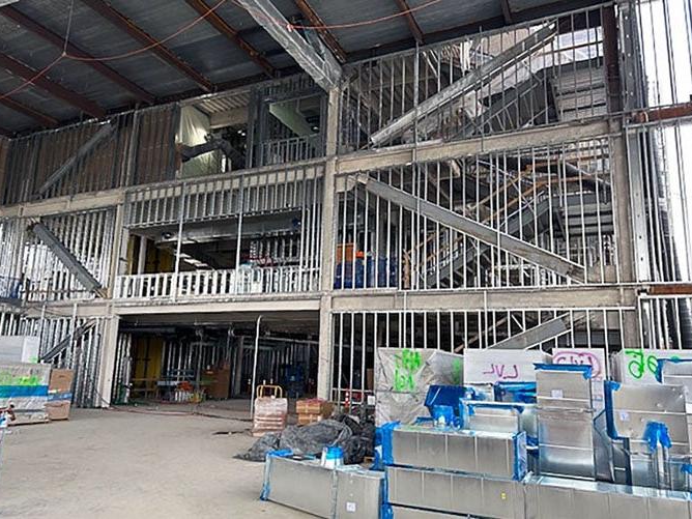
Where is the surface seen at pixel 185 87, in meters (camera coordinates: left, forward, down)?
(5.05, 17.11, -5.43)

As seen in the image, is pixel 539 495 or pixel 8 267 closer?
pixel 539 495

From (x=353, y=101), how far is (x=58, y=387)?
10654 millimetres

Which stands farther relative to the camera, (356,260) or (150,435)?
(356,260)

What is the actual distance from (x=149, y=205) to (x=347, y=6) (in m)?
8.55

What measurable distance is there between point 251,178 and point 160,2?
16.0ft

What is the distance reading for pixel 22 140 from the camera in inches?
784

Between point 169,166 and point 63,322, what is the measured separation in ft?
19.8

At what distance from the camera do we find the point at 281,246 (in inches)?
685

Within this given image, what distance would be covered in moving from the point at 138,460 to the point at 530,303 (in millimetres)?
7752

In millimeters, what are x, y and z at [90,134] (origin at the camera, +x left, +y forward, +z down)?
(8851, 18760, -4345)

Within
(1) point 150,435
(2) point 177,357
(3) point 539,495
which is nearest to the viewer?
(3) point 539,495

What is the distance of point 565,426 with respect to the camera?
494cm

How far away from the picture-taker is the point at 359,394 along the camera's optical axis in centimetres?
1259

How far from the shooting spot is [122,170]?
58.4 feet

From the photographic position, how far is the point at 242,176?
15.5 m

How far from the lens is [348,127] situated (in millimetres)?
14540

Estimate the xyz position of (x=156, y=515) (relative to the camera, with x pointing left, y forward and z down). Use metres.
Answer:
(1.86, 5.34, 2.52)

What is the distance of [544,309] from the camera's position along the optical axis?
10882 mm

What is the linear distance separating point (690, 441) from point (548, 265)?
5963 millimetres

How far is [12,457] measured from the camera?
8171 mm

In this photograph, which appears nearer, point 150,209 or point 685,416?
point 685,416

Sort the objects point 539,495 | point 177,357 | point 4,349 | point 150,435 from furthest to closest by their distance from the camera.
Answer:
point 177,357 > point 4,349 > point 150,435 > point 539,495
